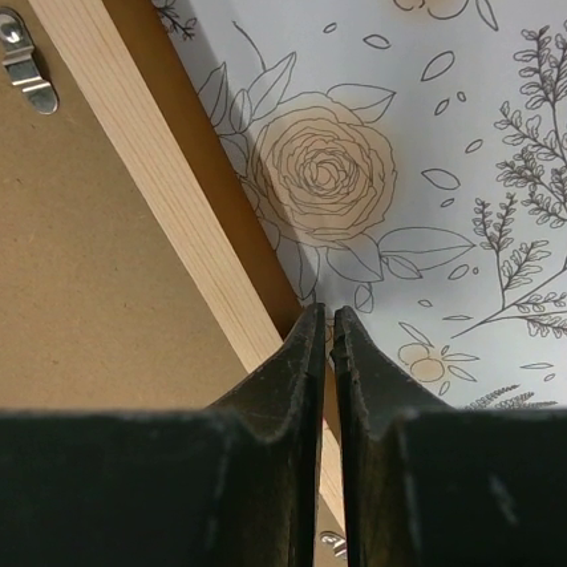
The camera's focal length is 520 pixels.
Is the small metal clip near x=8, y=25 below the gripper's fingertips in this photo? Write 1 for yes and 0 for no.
0
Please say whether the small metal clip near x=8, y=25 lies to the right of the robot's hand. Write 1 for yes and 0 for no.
0
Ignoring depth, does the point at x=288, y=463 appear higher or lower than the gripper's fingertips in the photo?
lower
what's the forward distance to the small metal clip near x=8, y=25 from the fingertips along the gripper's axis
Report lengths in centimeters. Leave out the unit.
3.8
